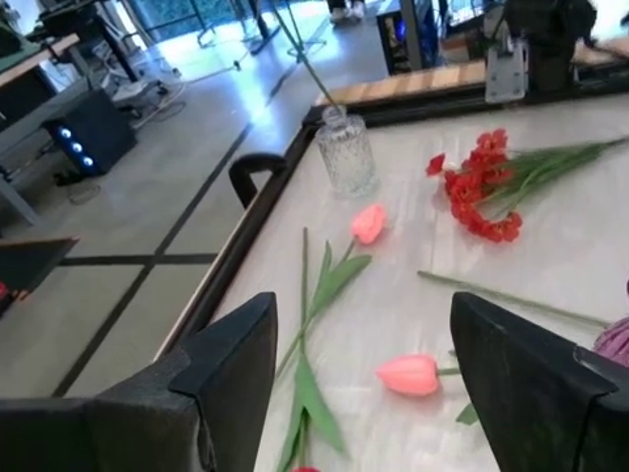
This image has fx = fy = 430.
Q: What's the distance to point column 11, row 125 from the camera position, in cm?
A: 298.4cm from the camera.
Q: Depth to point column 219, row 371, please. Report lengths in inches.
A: Approximately 2.6in.
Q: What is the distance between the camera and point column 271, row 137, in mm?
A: The depth is 2895mm.
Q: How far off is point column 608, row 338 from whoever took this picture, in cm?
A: 25.9cm from the camera.
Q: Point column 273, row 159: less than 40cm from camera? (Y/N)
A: N
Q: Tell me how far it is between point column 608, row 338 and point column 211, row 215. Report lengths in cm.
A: Straight line: 225.9cm.
